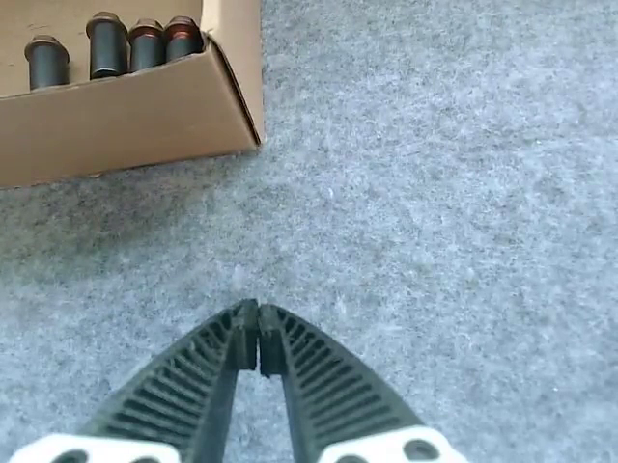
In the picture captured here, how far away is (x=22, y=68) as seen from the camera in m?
0.254

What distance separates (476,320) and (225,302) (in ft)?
0.315

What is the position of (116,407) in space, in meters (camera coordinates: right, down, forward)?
(-0.038, 0.033, 0.083)

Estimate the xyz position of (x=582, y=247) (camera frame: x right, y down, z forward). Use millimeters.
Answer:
(98, 6, 160)

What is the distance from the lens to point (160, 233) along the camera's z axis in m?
0.193

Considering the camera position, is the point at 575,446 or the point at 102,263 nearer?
the point at 575,446

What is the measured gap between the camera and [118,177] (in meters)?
0.210

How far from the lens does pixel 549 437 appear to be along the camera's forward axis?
13.9cm

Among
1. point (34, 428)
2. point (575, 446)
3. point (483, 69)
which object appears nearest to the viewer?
point (575, 446)

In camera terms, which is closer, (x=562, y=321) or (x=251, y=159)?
(x=562, y=321)

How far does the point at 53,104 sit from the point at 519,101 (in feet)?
0.612

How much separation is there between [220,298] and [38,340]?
0.080 metres

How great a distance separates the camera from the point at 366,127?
7.77 inches

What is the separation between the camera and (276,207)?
0.189 m

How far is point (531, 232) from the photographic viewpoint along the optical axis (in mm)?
165

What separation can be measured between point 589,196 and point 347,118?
0.341 ft

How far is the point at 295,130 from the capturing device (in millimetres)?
203

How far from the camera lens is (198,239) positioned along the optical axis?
0.189 meters

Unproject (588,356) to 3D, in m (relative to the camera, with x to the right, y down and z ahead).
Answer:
(0.091, 0.042, 0.146)

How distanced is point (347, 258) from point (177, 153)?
0.092 m

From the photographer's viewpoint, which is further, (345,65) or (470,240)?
(345,65)

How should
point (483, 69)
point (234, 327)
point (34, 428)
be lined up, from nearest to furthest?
point (234, 327) < point (34, 428) < point (483, 69)

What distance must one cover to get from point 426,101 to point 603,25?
8.9cm
